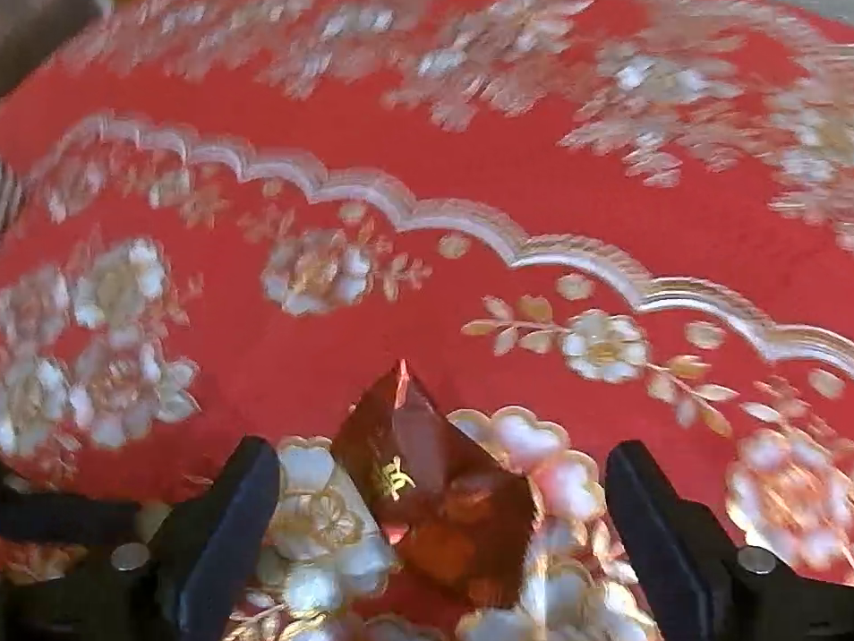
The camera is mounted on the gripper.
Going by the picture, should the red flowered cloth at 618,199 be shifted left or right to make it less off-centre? Left.
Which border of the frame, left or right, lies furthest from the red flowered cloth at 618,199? Left.
